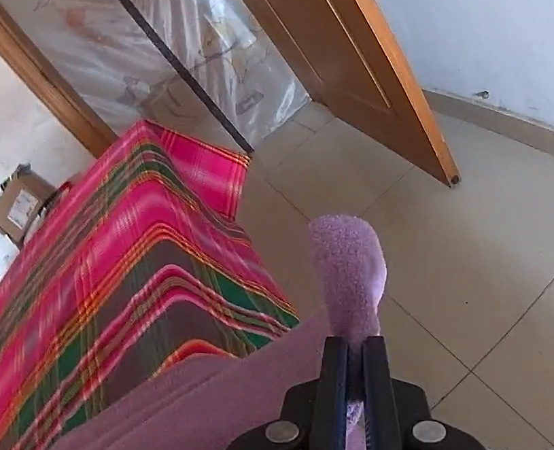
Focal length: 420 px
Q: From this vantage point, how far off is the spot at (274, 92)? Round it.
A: 6 feet
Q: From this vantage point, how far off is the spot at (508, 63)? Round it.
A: 3 feet
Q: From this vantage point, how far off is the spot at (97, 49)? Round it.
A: 5 feet
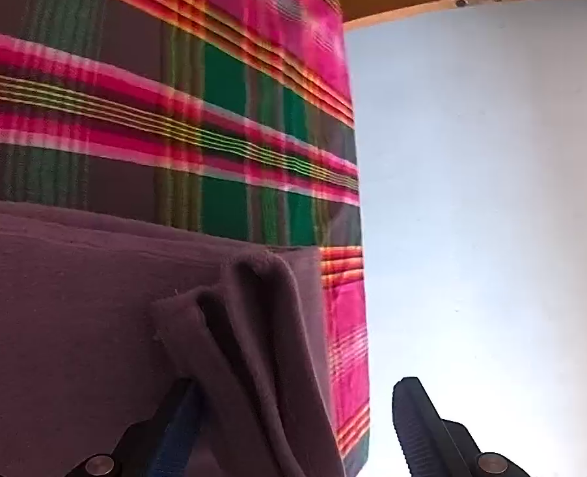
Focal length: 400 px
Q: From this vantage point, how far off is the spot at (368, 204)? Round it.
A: 4 feet
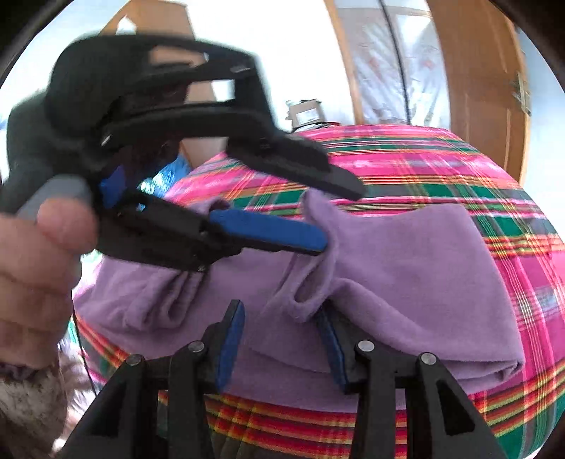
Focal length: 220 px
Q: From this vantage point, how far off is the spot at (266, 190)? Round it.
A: 1 foot
